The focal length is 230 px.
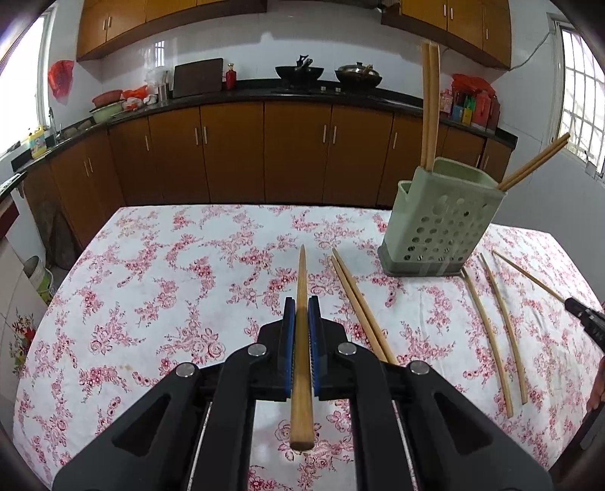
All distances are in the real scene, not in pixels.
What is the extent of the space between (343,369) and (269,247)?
0.245 m

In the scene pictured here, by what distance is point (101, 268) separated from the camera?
0.244 m

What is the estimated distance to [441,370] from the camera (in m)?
0.180

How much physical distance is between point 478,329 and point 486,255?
186 mm

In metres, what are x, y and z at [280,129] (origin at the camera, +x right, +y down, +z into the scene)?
(-0.123, -0.669, 1.223)

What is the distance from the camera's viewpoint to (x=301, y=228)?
1.117 ft

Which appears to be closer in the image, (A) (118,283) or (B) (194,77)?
(A) (118,283)

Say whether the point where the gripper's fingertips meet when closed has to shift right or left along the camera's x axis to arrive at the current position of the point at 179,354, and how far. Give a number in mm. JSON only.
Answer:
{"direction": "left", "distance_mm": 116}

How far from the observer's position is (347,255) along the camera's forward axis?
30.7 cm

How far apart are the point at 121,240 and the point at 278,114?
1.148 m

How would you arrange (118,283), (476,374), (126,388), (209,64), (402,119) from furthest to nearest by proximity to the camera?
(209,64) > (402,119) > (118,283) > (476,374) > (126,388)

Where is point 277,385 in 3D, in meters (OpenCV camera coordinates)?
(-0.007, 0.043, 0.062)

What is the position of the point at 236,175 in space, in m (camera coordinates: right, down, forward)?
(-0.417, -0.448, 1.396)

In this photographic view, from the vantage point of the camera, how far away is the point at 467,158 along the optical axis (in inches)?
51.27

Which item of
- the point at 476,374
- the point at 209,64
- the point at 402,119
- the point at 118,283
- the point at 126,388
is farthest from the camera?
the point at 209,64

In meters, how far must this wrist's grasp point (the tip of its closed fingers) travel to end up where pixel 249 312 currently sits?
0.118

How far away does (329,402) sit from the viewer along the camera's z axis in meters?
0.163

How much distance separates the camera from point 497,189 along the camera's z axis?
0.192 meters

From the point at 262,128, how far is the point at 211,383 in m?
1.370

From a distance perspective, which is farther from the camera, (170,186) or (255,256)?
(170,186)

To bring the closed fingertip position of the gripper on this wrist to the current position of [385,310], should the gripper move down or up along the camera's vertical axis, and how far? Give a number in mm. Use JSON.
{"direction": "down", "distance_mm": 37}

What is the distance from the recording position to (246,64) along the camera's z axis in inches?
53.23

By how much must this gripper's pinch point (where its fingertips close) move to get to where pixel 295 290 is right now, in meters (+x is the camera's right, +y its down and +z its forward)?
(-0.007, 0.015, 0.126)

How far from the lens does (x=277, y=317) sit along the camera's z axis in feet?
0.749

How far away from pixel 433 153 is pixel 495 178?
1.972 meters

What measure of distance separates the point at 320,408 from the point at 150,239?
32.1cm

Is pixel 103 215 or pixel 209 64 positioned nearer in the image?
pixel 103 215
